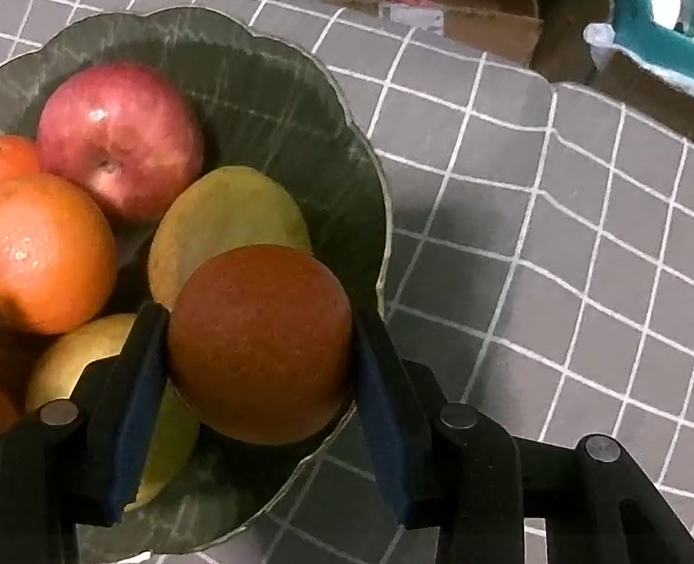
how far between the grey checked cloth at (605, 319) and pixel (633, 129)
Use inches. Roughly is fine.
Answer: 4 inches
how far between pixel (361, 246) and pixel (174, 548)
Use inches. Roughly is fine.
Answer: 5 inches
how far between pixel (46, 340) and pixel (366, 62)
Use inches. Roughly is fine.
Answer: 8 inches
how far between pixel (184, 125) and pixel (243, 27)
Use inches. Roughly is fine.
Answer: 2 inches
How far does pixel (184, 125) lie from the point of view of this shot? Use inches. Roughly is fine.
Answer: 7 inches
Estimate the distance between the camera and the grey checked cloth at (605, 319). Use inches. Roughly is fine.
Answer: 8 inches
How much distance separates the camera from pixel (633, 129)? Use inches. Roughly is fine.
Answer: 8 inches
